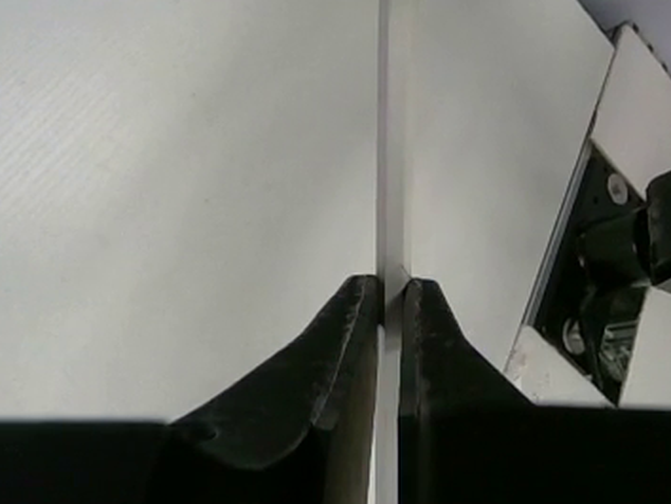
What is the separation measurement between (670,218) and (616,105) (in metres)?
0.23

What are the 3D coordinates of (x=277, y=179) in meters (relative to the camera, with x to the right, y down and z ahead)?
(-0.034, -0.045, 0.455)

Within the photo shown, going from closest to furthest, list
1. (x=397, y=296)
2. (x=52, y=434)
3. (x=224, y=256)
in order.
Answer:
(x=52, y=434), (x=397, y=296), (x=224, y=256)

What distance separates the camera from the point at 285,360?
3.99 inches

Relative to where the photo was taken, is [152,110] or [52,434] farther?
[152,110]

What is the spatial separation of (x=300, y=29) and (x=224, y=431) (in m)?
0.45

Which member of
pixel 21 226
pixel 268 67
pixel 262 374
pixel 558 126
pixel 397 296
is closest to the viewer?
pixel 262 374

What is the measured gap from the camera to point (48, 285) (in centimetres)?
36.6

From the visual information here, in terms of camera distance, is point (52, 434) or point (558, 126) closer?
point (52, 434)

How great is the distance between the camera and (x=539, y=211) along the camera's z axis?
597mm

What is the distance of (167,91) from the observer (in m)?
0.42

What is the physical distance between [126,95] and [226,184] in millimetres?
72

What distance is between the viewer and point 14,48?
0.38m

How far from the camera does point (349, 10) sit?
0.52 m

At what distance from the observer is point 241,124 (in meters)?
0.45

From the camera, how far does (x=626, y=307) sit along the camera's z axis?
0.64 metres

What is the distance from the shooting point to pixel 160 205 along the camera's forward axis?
40.8 centimetres

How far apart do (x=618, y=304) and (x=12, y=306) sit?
1.576 feet

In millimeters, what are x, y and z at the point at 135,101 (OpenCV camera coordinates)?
(-108, -82, 411)

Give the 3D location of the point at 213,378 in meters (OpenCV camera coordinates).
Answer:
(-0.064, 0.066, 0.406)

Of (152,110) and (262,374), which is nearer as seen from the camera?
(262,374)

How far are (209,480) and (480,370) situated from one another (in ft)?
0.19

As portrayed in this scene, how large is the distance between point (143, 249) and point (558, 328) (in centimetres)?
33.2
